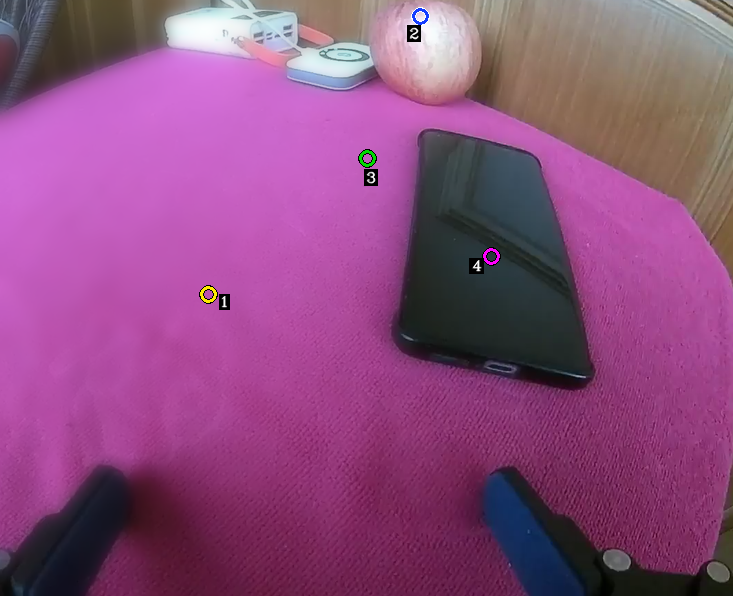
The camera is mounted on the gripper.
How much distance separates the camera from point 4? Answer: Point 4 sits about 17 centimetres away.
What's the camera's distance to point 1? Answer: 15 centimetres from the camera.
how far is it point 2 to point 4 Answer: It's about 19 centimetres.
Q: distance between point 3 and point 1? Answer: Approximately 12 centimetres.
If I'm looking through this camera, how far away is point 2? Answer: 24 centimetres or so.
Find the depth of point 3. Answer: About 23 centimetres.
